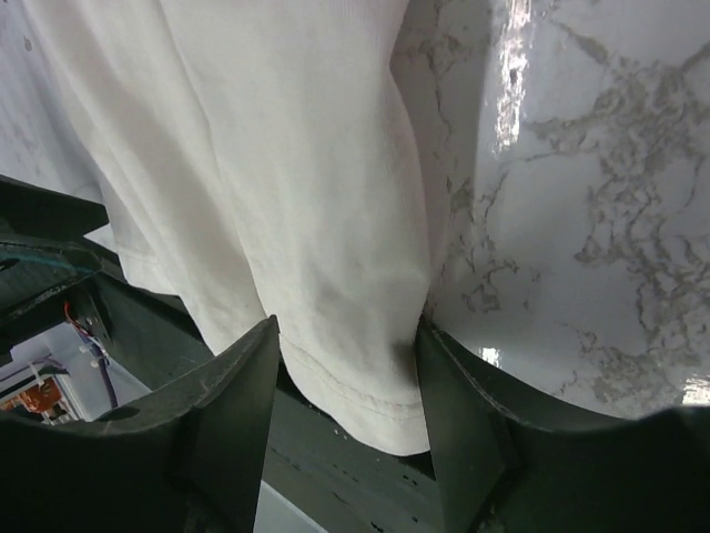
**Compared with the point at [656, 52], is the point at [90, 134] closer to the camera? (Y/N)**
N

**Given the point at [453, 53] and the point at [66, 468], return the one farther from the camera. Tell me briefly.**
The point at [453, 53], I'd say.

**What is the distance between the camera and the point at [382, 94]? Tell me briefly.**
Maybe 4.2 in.

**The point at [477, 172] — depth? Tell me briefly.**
4.5 in.

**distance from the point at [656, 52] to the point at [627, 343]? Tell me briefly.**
Straight line: 2.6 in.

